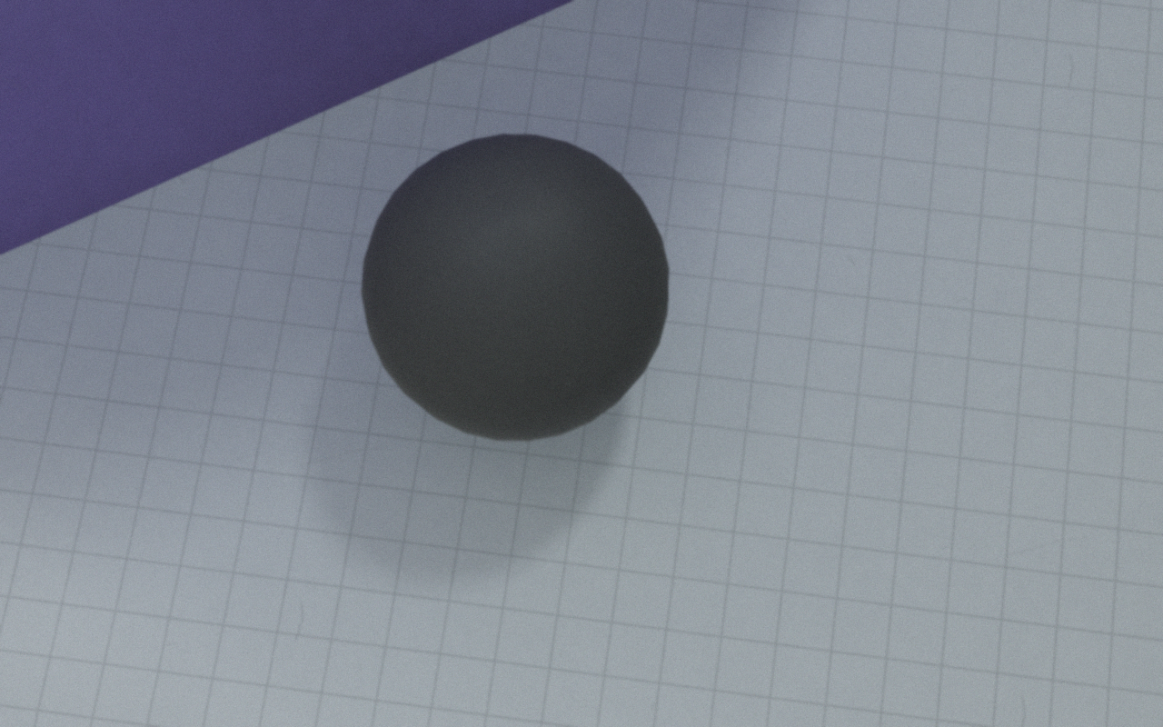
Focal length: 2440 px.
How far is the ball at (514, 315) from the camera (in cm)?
51.7
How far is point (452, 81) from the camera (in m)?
0.585
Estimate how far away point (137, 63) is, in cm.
52.5
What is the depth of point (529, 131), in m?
0.580
